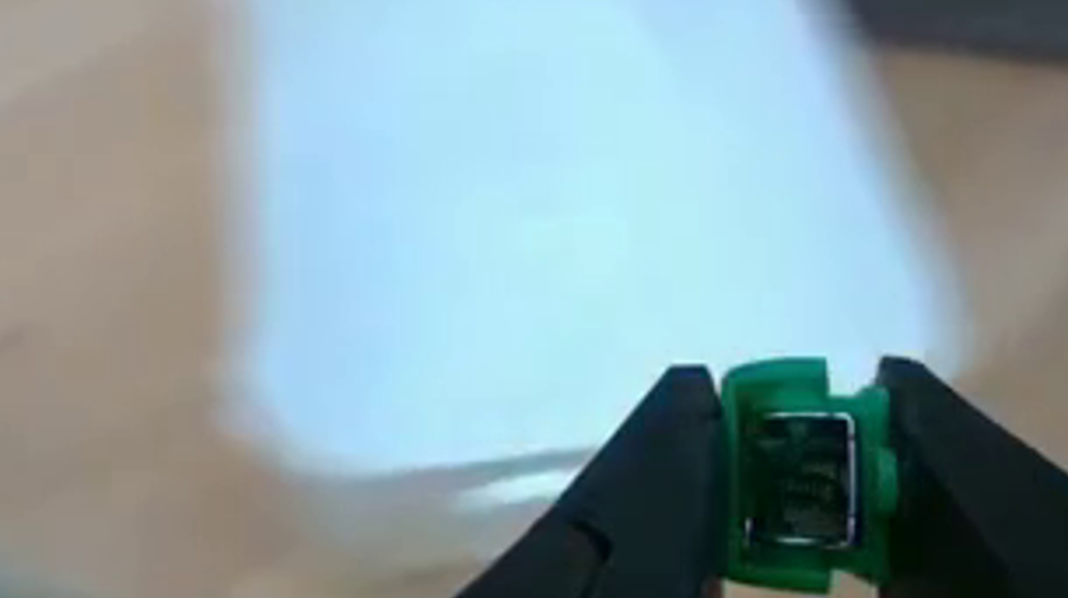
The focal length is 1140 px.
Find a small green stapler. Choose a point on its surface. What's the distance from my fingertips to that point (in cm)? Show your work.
Where the fingertips would meet: pixel (786, 406), depth ≈ 11.0 cm
Small green stapler: pixel (796, 494), depth ≈ 9.3 cm
Ahead = object depth - fingertip depth = 9.3 - 11.0 = -1.7 cm
Right of the fingertips ≈ -0.1 cm
Down from the fingertips ≈ 0.4 cm
Total distance = sqrt(ahead^2 + right^2 + down^2) = sqrt((-1.7)^2 + (-0.1)^2 + 0.4^2) = 1.7 cm
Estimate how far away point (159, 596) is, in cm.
24.0
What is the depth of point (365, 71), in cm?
28.1
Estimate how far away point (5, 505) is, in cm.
24.3
